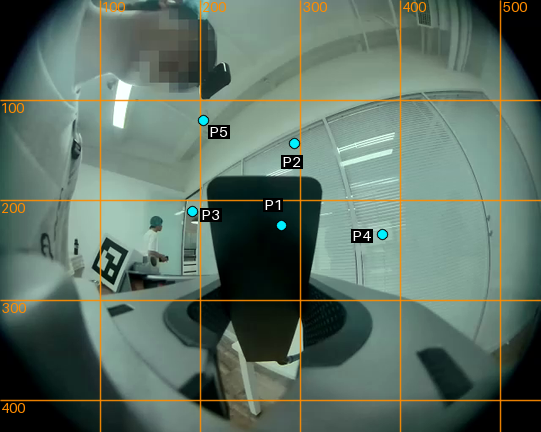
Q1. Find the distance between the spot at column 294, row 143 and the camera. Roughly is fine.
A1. Relative to the camera, the spot at column 294, row 143 sits at a depth of 47 inches.

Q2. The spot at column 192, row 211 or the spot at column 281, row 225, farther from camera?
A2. Of the spot at column 192, row 211 and the spot at column 281, row 225, the one farther from the camera is the spot at column 192, row 211.

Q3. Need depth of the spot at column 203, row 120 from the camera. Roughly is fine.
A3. The spot at column 203, row 120 is at a depth of 70 inches.

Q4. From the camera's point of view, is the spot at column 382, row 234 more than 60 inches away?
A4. No

